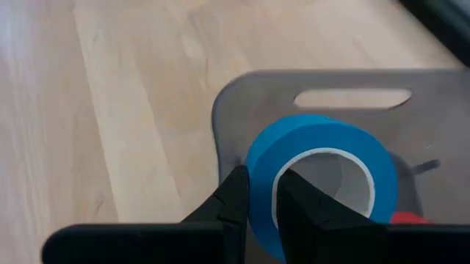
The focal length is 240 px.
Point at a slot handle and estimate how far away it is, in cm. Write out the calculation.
Pixel: (352, 97)
Endpoints: (294, 99), (408, 99)
Span in pixels = 408 - 294 = 114 px
Real span ≈ 9.2 cm
Depth = focal length · real span / span in pixels = 240 · 9.2 / 114 = 19.4 cm
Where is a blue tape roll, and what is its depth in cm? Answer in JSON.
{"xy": [323, 169], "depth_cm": 11.0}
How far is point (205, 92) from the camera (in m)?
0.21
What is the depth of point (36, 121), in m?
0.21
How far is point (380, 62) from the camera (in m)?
0.21
